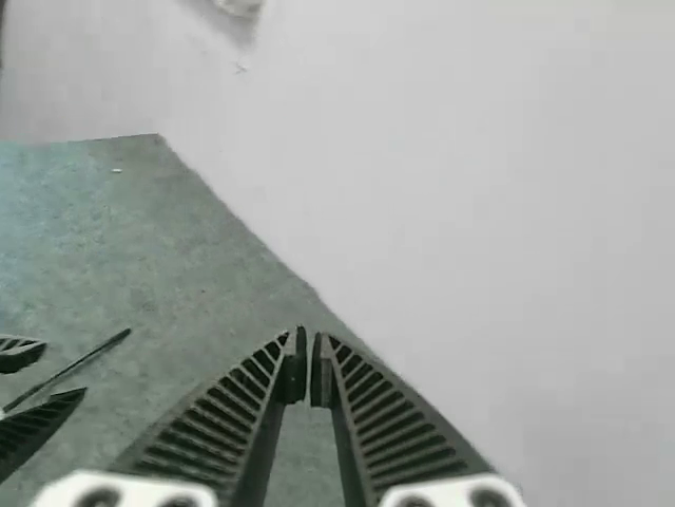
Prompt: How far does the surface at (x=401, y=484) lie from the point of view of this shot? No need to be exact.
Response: 8 centimeters, roughly.

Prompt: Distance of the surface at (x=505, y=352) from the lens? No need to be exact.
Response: 49 centimeters, roughly.

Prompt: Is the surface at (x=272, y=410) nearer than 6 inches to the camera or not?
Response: Yes.

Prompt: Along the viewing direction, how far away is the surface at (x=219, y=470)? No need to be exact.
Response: It's 8 centimeters away.

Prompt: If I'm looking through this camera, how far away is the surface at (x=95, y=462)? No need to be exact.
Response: Approximately 38 centimeters.

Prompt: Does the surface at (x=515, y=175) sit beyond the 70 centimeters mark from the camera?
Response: No.

